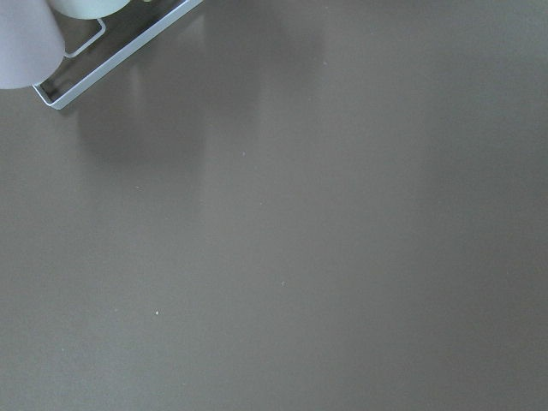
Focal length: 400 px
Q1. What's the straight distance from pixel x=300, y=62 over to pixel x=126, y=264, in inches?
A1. 9.7 in

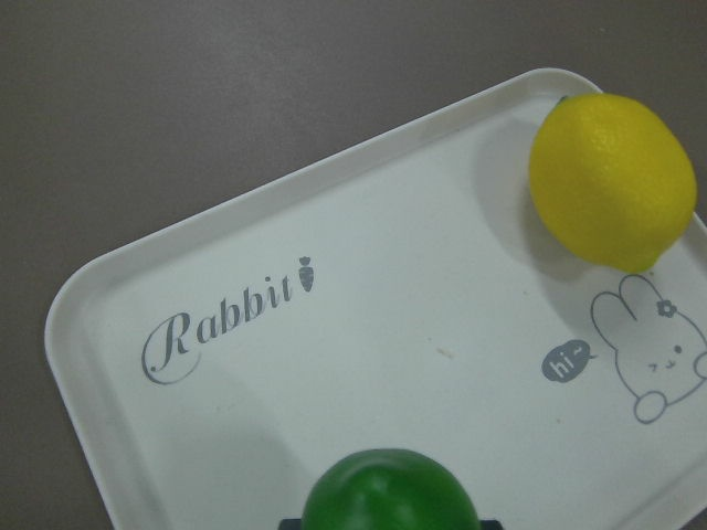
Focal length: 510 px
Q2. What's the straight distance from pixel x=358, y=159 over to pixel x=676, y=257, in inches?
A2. 6.9 in

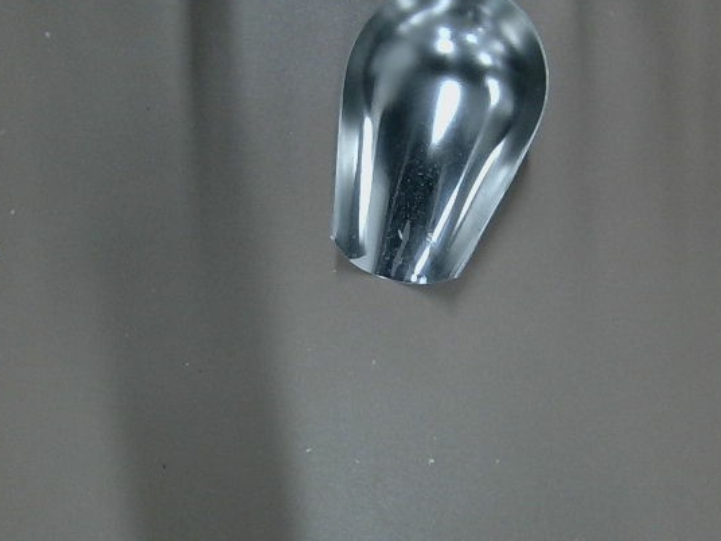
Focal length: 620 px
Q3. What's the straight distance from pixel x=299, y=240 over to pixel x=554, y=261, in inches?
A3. 5.4 in

